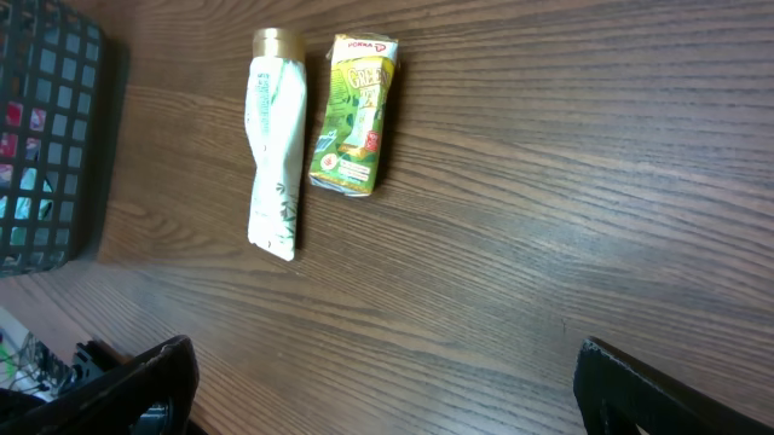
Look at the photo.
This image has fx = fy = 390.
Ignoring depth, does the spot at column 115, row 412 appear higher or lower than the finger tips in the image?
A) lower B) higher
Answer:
A) lower
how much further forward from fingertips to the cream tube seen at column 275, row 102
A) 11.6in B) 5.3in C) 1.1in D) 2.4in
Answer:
A) 11.6in
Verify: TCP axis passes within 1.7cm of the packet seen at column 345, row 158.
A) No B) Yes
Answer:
A) No
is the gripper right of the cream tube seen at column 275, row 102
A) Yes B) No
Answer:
A) Yes
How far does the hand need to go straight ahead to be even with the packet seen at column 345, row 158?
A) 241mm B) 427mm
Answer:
A) 241mm
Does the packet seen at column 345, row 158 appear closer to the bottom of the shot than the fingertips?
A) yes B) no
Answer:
B) no
